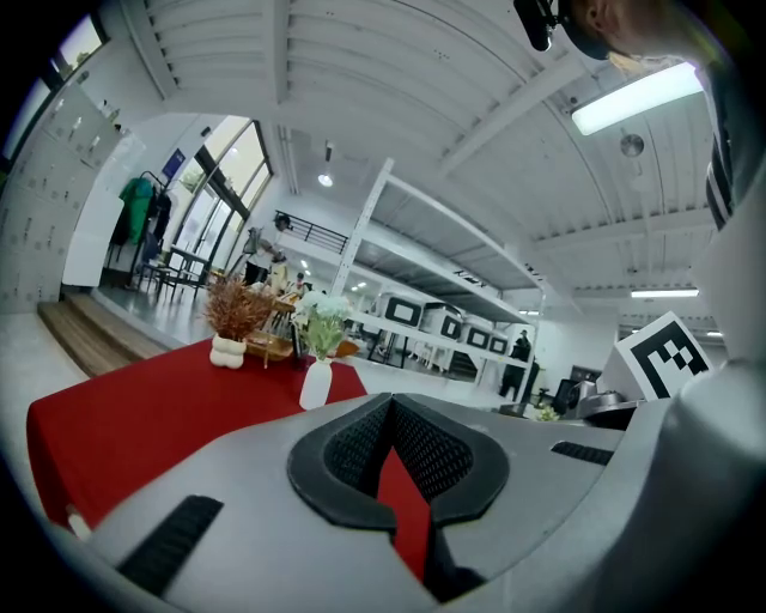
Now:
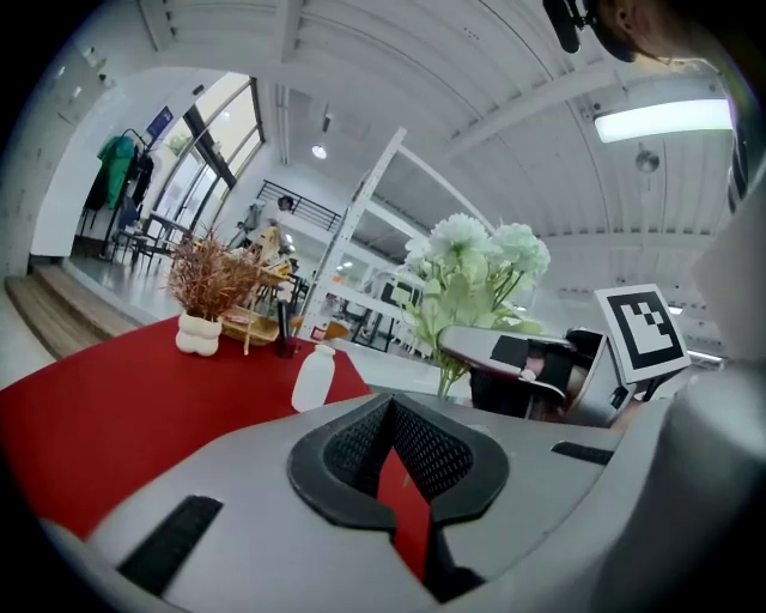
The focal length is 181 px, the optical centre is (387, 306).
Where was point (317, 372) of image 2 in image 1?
[318, 377]
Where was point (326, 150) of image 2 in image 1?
[331, 178]
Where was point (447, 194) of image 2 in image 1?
[439, 214]
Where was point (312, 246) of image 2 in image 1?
[326, 269]
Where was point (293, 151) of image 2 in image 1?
[301, 181]
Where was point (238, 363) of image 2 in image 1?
[260, 375]
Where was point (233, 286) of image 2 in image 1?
[254, 315]
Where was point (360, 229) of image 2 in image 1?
[362, 254]
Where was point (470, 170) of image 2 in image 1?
[465, 184]
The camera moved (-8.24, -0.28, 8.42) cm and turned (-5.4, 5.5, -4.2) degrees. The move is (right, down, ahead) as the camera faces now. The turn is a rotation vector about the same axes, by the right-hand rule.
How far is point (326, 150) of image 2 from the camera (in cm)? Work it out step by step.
In image 1: (331, 178)
Lens distortion: too large to triangulate
Depth ~ 423.7 cm
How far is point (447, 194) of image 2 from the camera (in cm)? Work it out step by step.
In image 1: (439, 214)
Lens distortion: too large to triangulate
Depth ~ 100.3 cm
